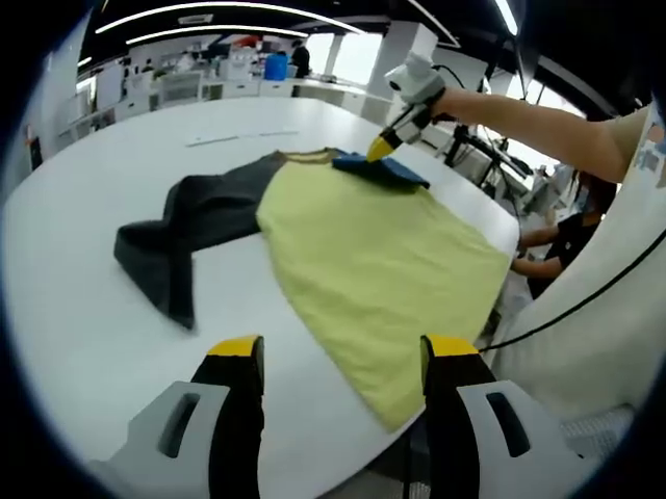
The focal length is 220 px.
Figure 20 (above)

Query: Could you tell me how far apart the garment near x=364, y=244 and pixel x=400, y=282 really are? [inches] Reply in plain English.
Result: Around 2.4 in, point to point.
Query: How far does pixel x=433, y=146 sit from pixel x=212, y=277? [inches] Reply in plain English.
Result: They're about 200.8 in apart.
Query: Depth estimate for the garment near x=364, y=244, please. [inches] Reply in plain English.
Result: Looks like 10.4 in.
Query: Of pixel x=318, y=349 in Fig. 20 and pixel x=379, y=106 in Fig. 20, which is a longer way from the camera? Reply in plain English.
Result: That would be pixel x=379, y=106 in Fig. 20.
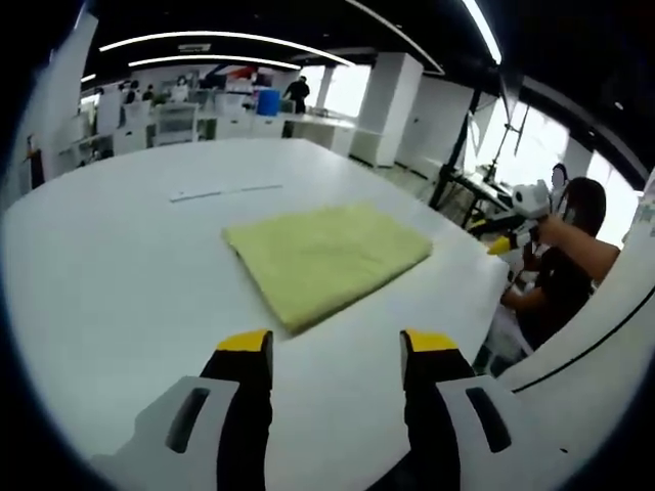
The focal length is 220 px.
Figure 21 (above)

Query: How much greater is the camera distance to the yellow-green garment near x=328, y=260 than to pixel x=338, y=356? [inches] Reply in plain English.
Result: Just about 4.9 in.
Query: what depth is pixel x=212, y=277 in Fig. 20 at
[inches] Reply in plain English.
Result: I'd estimate 7.2 in.
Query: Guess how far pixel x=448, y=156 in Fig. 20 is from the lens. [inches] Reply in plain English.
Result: Estimated at 32.9 in.
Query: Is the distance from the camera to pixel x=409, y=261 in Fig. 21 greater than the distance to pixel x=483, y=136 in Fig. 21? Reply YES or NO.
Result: NO
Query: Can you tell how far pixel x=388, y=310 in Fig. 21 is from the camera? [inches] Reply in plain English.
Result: 11.4 in, roughly.
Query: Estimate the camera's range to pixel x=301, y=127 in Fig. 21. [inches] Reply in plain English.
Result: Close to 124.0 in.
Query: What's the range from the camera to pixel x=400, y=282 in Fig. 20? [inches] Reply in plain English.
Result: 9.2 in, roughly.
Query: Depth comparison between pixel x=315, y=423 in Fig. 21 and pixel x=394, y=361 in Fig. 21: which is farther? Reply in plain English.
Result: It's pixel x=394, y=361 in Fig. 21.
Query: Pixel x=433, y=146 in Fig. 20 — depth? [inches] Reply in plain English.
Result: Somewhere near 167.1 in.
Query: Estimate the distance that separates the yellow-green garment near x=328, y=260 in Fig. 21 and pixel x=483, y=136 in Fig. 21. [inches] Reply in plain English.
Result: It's about 182.4 in.
